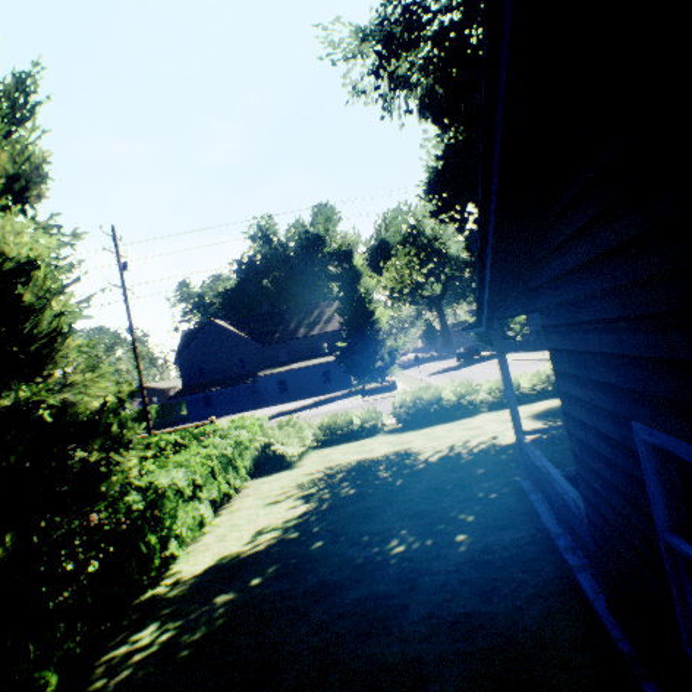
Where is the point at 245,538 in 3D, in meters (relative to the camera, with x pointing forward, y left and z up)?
(10.78, 2.24, -4.31)

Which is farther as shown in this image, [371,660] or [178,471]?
[178,471]

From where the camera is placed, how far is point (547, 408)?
1785cm

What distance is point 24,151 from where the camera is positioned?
9.32 metres

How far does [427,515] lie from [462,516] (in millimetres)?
793

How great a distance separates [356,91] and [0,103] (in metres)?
12.0

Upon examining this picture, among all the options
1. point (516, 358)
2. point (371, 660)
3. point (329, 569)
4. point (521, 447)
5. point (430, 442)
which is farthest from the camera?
point (516, 358)

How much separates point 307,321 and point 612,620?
55.3 meters

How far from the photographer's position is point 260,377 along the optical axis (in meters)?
52.4

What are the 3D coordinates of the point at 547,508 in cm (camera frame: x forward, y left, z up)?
(817, -350, -280)

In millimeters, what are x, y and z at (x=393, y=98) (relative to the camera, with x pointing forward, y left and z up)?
(18003, -1880, 9716)

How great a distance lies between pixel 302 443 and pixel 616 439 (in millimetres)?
15822

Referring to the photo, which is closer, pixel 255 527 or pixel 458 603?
pixel 458 603

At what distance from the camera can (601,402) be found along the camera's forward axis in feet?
12.5

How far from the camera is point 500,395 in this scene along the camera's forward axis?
2020cm

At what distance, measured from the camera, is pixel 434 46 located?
49.2 feet

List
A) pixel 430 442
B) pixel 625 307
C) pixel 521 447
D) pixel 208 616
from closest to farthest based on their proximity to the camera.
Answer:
pixel 625 307 → pixel 208 616 → pixel 521 447 → pixel 430 442

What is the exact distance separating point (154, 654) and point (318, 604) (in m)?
2.35

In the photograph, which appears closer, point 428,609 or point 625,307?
point 625,307

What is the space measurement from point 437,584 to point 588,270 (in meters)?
5.39

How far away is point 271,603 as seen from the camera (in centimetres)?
754

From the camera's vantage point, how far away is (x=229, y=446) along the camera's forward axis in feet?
48.7

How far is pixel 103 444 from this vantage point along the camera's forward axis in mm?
10025
